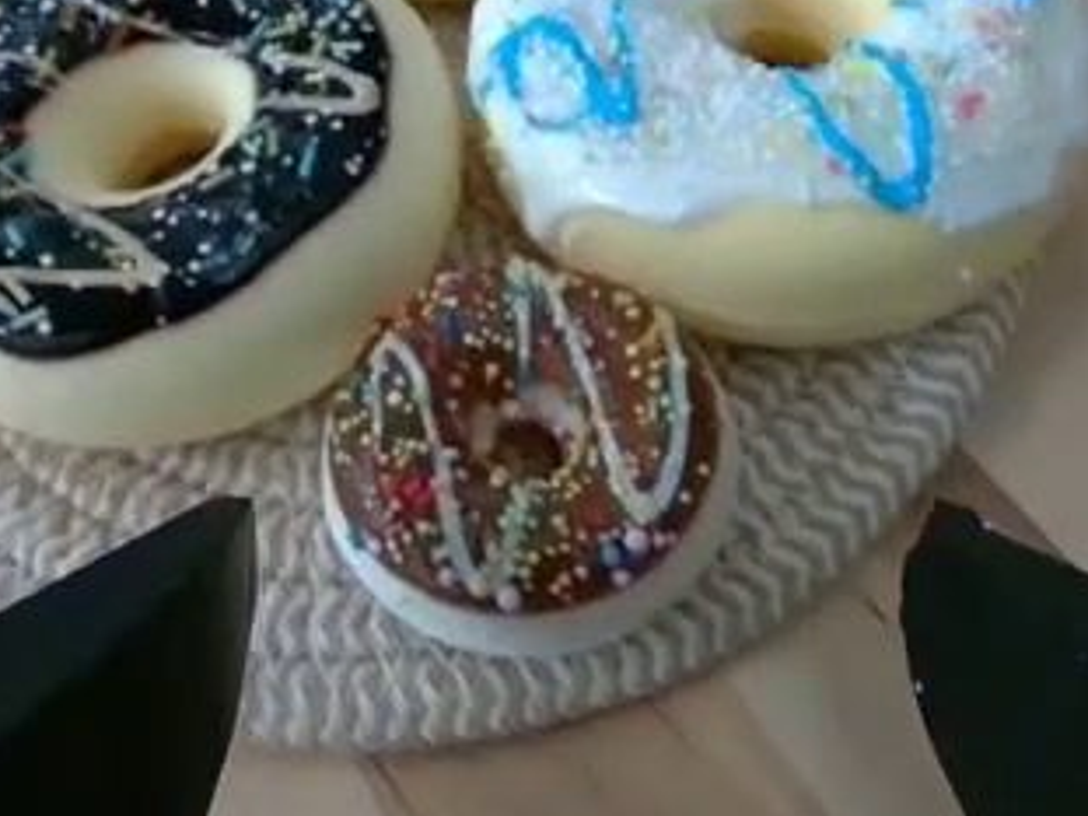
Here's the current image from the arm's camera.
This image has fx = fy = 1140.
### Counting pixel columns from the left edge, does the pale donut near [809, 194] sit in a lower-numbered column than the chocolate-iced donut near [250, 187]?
no

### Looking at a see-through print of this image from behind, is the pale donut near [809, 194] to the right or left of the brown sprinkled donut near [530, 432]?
left

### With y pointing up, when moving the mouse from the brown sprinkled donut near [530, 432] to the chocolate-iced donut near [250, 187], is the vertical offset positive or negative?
positive

